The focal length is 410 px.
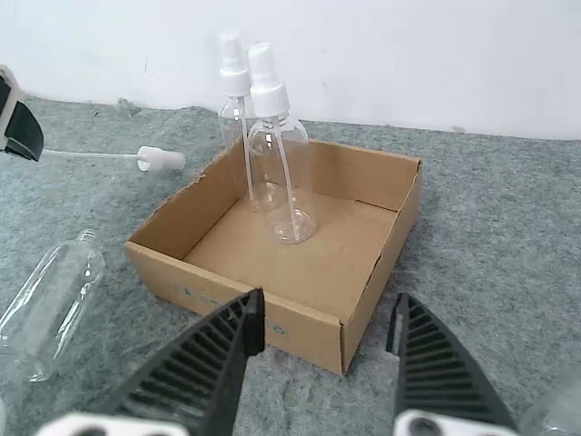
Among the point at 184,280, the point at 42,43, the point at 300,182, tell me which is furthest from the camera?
the point at 42,43

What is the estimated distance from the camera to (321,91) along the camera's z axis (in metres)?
0.571

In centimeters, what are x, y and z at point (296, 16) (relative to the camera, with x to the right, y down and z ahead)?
(-0.2, -25.0, 50.9)

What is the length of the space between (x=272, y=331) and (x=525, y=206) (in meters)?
0.289

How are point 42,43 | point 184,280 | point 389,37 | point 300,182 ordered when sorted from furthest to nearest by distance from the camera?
point 42,43 > point 389,37 > point 300,182 > point 184,280

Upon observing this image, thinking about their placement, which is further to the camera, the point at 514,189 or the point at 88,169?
the point at 88,169

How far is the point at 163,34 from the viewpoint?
58.5cm

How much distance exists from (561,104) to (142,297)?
1.669ft

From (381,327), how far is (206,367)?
24.8 cm

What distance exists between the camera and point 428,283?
0.357 metres

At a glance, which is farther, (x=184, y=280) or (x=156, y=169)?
(x=156, y=169)

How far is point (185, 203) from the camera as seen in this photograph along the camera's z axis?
387 mm

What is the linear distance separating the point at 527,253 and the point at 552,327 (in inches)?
3.00

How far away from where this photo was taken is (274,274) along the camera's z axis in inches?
15.14

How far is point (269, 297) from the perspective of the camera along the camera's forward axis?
270 millimetres

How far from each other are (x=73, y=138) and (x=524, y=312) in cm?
62.3

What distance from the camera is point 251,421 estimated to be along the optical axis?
277mm

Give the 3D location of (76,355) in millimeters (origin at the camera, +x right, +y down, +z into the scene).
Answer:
(-181, 112, 335)

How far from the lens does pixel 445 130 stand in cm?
55.1

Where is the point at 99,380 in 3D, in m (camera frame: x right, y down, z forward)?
(-0.154, 0.125, 0.318)

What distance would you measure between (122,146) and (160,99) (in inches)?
5.06

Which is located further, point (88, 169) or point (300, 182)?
point (88, 169)

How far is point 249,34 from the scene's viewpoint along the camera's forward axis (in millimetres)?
544
